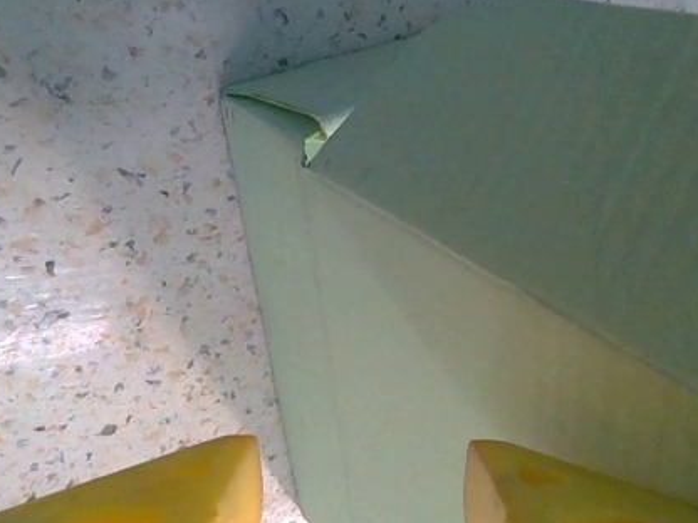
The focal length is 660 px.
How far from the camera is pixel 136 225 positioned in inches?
5.87

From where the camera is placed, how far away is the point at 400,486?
0.487 ft

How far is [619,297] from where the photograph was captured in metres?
0.080

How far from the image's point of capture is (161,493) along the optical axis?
0.074 m

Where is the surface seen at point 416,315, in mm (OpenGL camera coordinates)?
(12, -9, -113)

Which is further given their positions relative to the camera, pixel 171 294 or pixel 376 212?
pixel 171 294

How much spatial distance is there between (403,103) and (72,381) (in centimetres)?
10.0

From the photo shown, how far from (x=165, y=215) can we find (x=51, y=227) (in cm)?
2.5

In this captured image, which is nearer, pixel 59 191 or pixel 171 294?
pixel 59 191

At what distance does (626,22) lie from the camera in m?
0.119

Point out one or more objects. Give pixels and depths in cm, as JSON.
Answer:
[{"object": "paper box", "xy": [606, 168], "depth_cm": 9.6}]

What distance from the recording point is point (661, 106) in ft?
0.332

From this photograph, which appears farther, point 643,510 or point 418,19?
point 418,19

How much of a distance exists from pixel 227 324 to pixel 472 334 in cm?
9.2

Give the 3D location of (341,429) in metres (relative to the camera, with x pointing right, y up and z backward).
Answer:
(-0.002, -0.042, -0.166)

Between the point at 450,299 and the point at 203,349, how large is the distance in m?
0.093

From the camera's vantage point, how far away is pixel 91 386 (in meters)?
0.158

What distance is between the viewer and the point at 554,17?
0.128 metres
